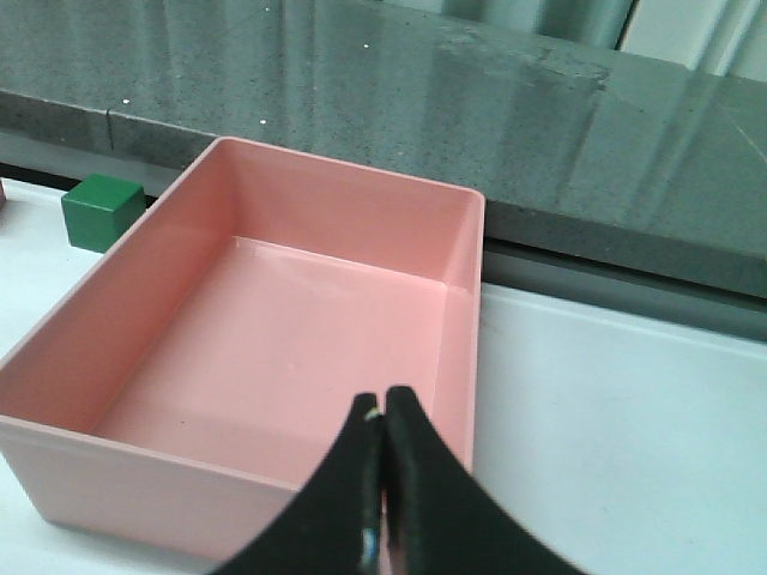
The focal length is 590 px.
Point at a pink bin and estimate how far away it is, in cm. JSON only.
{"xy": [289, 282], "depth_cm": 52.8}
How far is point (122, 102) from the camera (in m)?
0.553
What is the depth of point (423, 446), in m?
0.089
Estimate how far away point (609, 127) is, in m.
0.724
